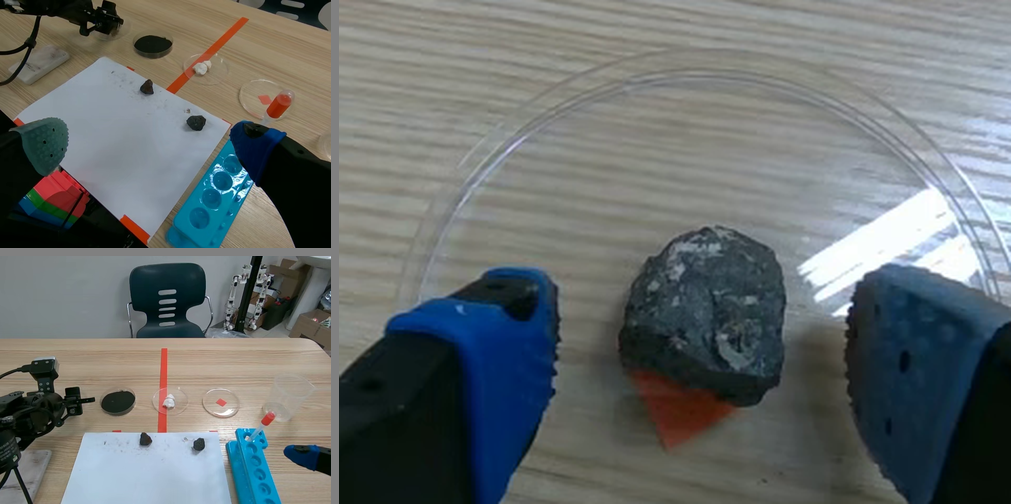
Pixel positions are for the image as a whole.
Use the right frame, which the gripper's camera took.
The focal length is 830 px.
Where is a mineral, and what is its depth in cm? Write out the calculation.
Pixel: (705, 316)
Edge pixels: (686, 386), (739, 234)
Size in pixels = √((739 - 686)² + (386 - 234)²) = 161 px
Actual size ≈ 2.3 cm
Depth = focal length × actual size / size in pixels = 830 × 2.3 / 161 = 11.9 cm
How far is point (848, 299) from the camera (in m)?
0.131
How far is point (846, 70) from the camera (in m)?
0.138
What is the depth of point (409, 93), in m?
0.140
